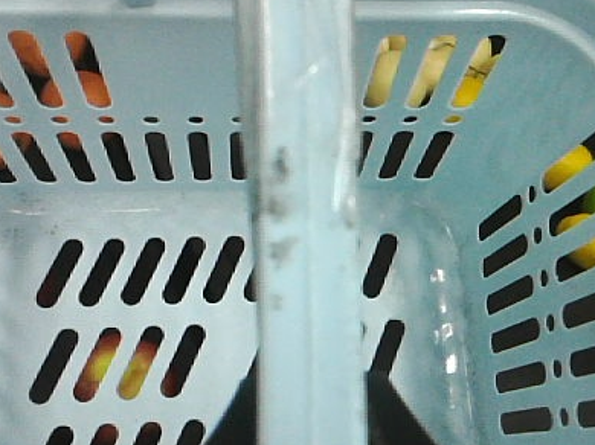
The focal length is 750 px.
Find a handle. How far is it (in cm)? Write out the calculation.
Position in the image: (302, 208)
Edges: (253, 270), (357, 265)
Apparent span = sqrt((357 - 253)^2 + (270 - 265)^2) = 104 px
Actual span ≈ 1.2 cm
Distance from the camera = focal length * actual span / apparent span = 750 * 1.2 / 104 = 8.7 cm
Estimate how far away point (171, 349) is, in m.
0.337
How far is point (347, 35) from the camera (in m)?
0.094
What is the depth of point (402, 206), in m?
0.350
